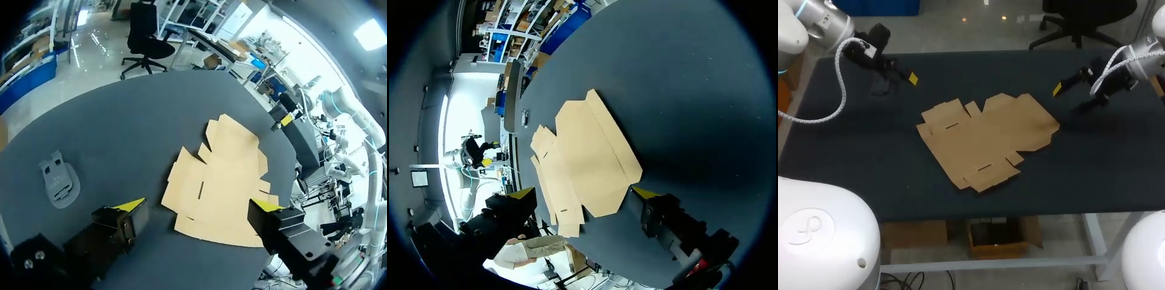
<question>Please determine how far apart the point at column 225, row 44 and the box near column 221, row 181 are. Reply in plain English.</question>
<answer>distance from the point at column 225, row 44 to the box near column 221, row 181 is roughly 142cm</answer>
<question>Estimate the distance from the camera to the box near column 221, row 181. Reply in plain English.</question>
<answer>The range from the camera to the box near column 221, row 181 is 34cm.</answer>
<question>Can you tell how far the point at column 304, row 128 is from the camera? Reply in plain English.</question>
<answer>The camera is separated from the point at column 304, row 128 by 117cm.</answer>
